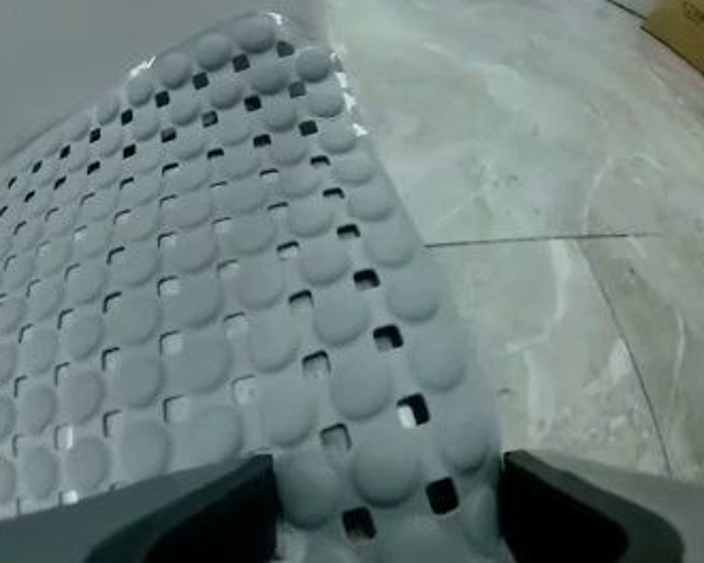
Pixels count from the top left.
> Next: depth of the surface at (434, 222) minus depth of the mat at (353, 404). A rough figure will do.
Close to 0.07 metres.
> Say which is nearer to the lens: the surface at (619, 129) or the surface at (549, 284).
The surface at (549, 284), I think.
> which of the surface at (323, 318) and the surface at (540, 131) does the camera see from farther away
The surface at (540, 131) is further.
